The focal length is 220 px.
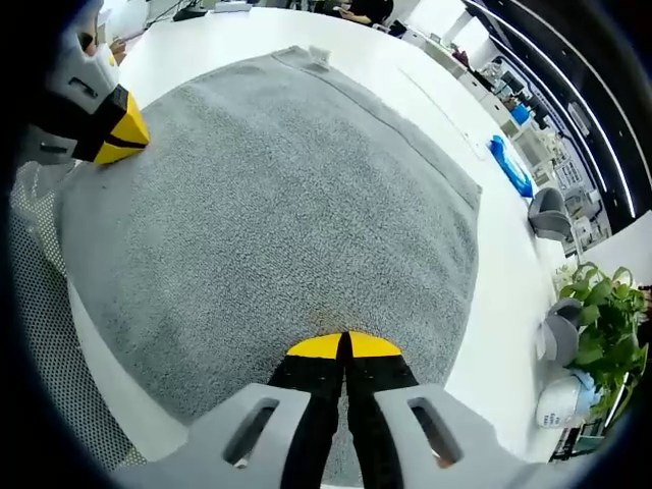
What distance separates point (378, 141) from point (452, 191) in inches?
4.14

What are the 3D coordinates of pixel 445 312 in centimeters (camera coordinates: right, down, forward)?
(8.8, 6.2, 15.4)

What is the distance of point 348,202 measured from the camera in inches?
6.17

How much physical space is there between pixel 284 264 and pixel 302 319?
1.33 inches

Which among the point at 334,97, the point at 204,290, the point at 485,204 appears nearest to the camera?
the point at 204,290

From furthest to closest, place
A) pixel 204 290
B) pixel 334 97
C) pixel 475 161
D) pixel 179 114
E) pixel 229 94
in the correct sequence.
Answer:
pixel 475 161, pixel 334 97, pixel 229 94, pixel 179 114, pixel 204 290

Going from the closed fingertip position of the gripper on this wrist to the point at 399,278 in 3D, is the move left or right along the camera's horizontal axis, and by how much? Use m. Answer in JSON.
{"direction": "right", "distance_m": 0.033}

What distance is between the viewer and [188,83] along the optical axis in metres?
0.144

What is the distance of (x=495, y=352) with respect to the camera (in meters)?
0.166

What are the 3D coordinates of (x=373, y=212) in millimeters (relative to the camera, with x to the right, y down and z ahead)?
(27, -19, 162)

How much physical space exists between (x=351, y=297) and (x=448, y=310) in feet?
0.298

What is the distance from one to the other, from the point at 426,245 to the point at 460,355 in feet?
0.352

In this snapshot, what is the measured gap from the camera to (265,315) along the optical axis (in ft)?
0.354

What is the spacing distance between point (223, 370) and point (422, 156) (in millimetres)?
271

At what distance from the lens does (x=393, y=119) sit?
237 mm

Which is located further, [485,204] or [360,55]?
[360,55]

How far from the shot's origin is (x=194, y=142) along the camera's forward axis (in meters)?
0.126

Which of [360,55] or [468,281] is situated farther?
[360,55]

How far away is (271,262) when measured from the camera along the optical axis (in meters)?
0.121

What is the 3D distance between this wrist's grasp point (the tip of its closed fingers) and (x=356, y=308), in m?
0.011

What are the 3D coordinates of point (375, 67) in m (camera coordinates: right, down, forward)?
(0.070, -0.323, 0.311)

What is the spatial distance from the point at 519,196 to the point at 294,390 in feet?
1.873

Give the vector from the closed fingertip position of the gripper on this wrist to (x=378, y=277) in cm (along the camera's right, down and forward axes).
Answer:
(1.6, -2.8, 1.5)

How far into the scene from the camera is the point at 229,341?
95 millimetres

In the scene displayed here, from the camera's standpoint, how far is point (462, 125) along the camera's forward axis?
0.361m

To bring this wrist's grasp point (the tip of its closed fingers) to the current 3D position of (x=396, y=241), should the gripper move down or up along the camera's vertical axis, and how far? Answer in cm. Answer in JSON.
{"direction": "up", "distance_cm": 5.2}
